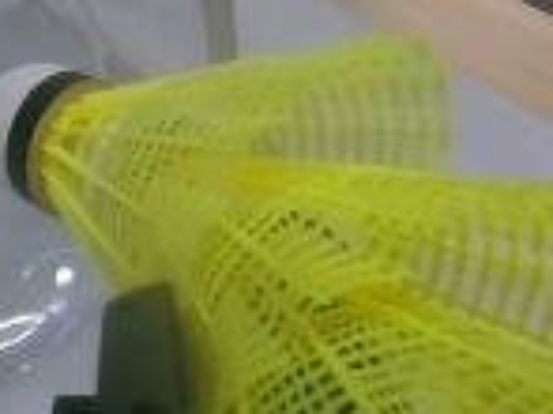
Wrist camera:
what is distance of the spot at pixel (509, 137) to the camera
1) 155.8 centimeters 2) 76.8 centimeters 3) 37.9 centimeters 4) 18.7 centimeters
3
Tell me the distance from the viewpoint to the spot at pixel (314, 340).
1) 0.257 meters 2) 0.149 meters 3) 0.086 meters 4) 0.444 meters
3
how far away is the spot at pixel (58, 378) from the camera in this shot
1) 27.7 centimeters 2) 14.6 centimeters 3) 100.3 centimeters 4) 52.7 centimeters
1
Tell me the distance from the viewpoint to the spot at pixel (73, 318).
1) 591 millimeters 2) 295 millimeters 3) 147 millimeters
2
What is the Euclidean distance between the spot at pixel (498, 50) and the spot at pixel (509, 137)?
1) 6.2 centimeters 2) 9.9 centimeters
2
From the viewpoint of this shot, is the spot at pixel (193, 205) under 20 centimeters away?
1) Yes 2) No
1
